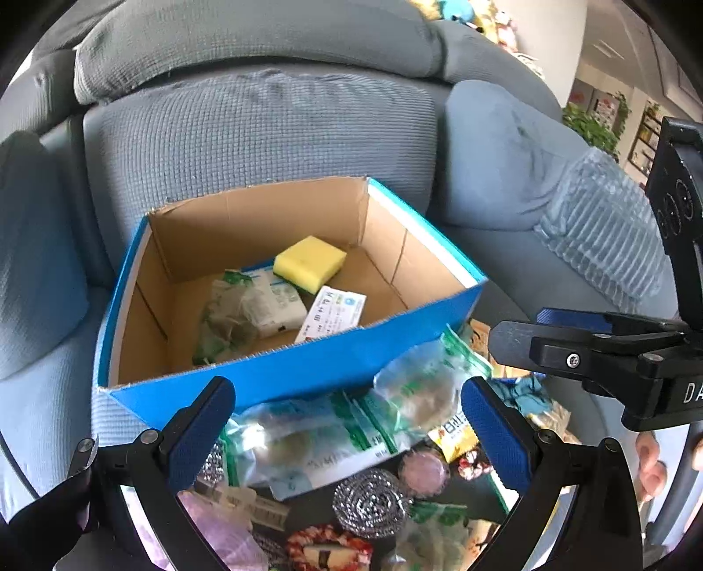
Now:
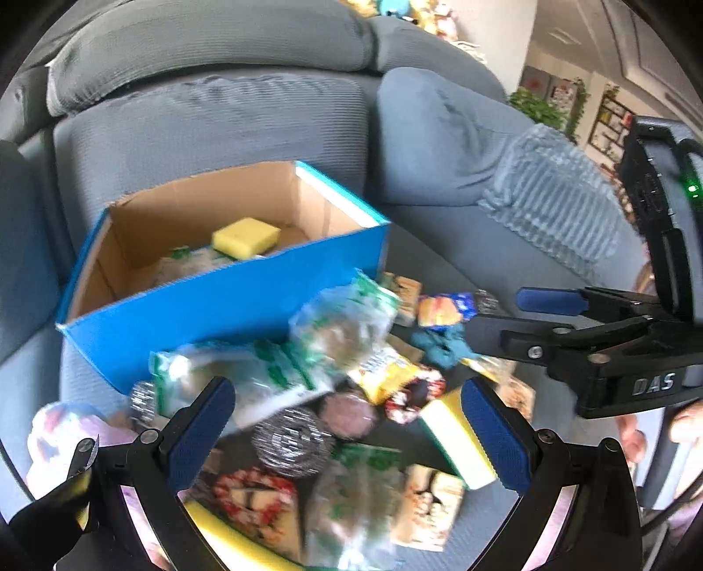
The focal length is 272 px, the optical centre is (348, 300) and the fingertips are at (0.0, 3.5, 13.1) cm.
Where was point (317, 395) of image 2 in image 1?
[395, 455]
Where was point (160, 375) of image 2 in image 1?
[229, 440]
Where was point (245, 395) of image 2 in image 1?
[322, 457]
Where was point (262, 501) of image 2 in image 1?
[338, 560]
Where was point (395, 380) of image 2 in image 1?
[470, 440]
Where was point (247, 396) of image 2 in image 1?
[324, 457]
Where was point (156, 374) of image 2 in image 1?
[224, 440]
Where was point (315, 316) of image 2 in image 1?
[405, 380]
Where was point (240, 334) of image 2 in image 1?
[316, 391]
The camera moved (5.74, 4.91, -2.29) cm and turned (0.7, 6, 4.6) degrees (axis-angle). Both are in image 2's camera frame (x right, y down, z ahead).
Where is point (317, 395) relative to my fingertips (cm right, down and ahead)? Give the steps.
Match in image 1: (395, 455)
Lens distortion: too large to triangulate
Estimated depth ≈ 23.3 cm
Right of the camera ≈ -2.9 cm
Down from the camera ≈ 8.6 cm
From the fingertips = (right, down, depth) - fingertips = (-2.9, 8.6, 23.3) - (0.0, 3.5, 13.1) = (-2.9, 5.1, 10.2) cm
Would the fingertips close on that exact spot? no
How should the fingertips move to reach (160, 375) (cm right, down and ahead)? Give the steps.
Match in image 1: (229, 440)
Lens distortion: too large to triangulate
Estimated depth ≈ 17.3 cm
Right of the camera ≈ -15.1 cm
Down from the camera ≈ 6.0 cm
From the fingertips = (right, down, depth) - fingertips = (-15.1, 6.0, 17.3) - (0.0, 3.5, 13.1) = (-15.1, 2.5, 4.2) cm
Would the fingertips close on that exact spot? no
